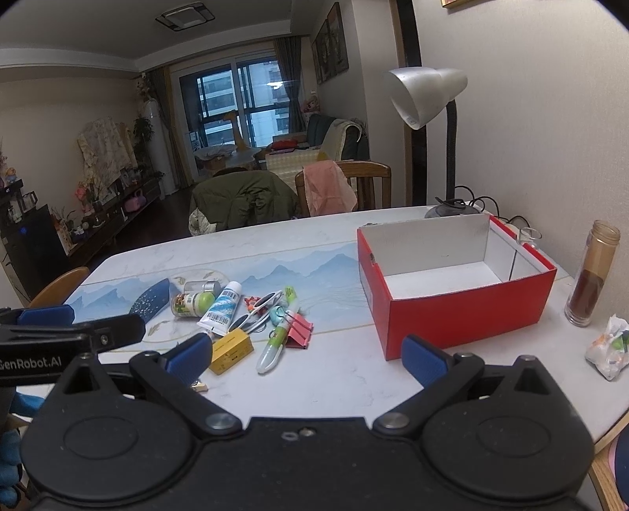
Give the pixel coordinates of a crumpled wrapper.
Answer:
(609, 347)

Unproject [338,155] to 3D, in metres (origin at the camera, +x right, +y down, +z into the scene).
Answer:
(0.227, -0.891, 2.176)

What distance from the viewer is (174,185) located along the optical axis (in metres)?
4.464

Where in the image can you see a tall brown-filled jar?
(593, 275)

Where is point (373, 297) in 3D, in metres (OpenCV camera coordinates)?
(0.095, 0.043, 0.427)

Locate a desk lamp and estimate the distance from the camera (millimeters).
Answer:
(428, 102), 453 millimeters

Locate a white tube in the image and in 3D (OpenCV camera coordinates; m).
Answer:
(221, 309), at (-0.150, 0.069, 0.485)

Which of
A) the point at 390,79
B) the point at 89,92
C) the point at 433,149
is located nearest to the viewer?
the point at 390,79

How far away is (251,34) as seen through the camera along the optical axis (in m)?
3.270

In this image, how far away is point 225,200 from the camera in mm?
1430

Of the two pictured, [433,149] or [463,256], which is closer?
[463,256]

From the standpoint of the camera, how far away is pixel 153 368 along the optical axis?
0.076 metres

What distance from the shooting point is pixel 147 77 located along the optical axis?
3.602 m

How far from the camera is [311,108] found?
4.278 m

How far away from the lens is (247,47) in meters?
3.748

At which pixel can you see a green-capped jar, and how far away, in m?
(193, 304), 0.489 m

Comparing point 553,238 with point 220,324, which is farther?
point 553,238

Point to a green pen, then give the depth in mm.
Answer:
(274, 346), 409 mm

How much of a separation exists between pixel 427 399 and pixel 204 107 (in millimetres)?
5360

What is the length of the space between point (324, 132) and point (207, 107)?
2.607 m

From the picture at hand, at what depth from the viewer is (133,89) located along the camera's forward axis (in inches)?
140.32

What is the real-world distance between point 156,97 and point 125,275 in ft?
15.642

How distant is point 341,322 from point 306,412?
169 millimetres
